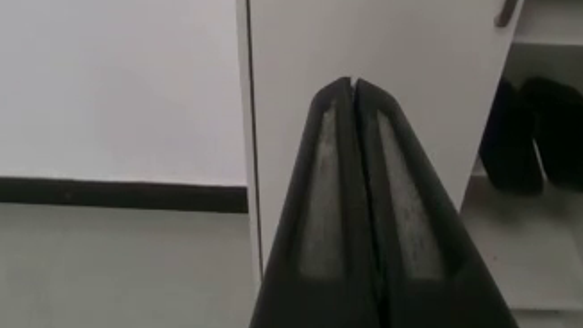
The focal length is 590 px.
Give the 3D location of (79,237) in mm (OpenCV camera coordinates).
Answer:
(-445, 152, 1250)

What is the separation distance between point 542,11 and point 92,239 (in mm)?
969

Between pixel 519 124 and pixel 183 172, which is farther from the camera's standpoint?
pixel 183 172

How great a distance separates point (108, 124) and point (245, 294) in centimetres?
42.5

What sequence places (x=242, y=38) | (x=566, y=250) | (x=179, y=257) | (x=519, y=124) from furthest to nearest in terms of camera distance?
(x=179, y=257), (x=566, y=250), (x=519, y=124), (x=242, y=38)

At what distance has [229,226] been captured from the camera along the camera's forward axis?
4.166 feet

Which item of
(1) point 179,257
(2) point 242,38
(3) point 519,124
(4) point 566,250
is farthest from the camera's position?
(1) point 179,257

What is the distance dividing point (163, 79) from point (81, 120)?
8.12 inches

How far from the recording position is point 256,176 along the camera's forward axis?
0.755 m

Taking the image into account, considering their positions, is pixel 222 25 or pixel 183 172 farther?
pixel 183 172

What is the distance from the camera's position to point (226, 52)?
985mm

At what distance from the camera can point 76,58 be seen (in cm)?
103.0

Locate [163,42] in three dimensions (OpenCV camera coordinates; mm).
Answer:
(-219, -208, 993)

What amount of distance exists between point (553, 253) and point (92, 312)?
0.866 meters

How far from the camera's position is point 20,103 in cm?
111.0

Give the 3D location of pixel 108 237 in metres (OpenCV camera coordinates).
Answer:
(-0.385, 0.152, 1.251)

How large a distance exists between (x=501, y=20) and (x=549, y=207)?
25.72 inches

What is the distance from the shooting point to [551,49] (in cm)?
98.7

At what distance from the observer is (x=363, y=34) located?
1.970ft

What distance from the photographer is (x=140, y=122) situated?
113.2 cm

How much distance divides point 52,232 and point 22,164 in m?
0.156

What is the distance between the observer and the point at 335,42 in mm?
608

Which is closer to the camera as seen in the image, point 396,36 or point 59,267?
point 396,36
